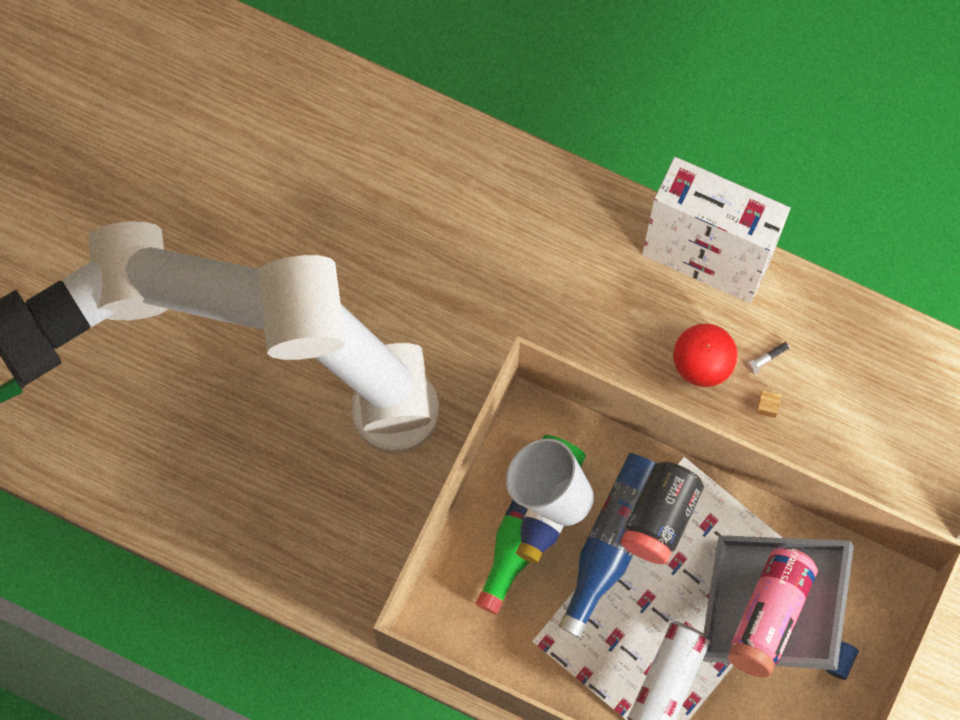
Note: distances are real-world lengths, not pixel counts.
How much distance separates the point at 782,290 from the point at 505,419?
400mm

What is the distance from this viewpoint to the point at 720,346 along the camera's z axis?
3300 millimetres

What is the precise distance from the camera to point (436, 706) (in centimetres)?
418.5

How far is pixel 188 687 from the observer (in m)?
4.192

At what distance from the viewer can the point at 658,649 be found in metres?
3.153

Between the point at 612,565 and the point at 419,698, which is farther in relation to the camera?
the point at 419,698

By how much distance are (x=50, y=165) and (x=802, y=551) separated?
43.45 inches

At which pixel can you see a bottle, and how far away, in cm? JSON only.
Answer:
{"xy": [606, 544], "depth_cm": 318.7}

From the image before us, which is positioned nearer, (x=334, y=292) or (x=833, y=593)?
(x=334, y=292)

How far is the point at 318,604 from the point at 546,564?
0.957ft

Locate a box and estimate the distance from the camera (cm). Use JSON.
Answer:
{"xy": [713, 229], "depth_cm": 318.7}

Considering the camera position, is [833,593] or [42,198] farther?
[42,198]

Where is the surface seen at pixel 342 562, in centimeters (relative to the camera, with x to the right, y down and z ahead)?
(-17.4, 25.6, 330.1)

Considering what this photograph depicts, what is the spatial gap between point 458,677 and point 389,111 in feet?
2.544

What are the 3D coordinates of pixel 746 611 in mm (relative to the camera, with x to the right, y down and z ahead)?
(318, 300, 3120)

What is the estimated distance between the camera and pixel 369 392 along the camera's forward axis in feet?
10.172

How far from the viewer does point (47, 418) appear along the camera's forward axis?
3348mm

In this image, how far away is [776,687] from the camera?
3259 mm

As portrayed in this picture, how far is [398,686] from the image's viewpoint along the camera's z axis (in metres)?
4.193
